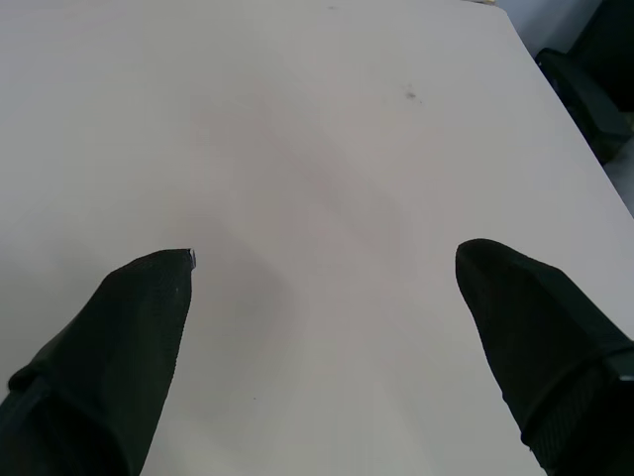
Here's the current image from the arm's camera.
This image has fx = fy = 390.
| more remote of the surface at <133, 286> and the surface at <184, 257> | surface at <184, 257> |
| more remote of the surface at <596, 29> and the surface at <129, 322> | surface at <596, 29> |
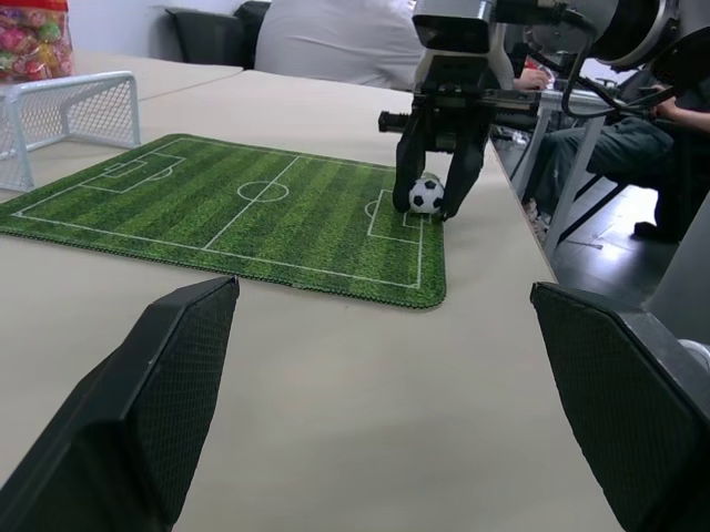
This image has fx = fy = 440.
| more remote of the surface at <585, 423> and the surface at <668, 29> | surface at <668, 29> |
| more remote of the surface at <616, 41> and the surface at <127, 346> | surface at <616, 41> |
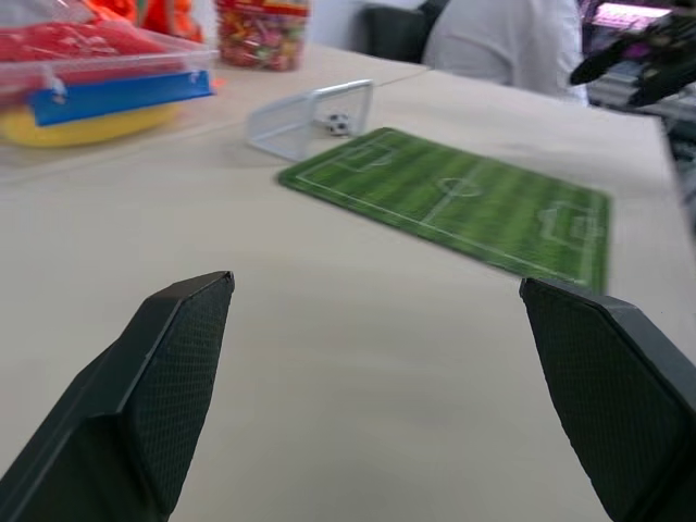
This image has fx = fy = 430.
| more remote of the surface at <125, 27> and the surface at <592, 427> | surface at <125, 27> |
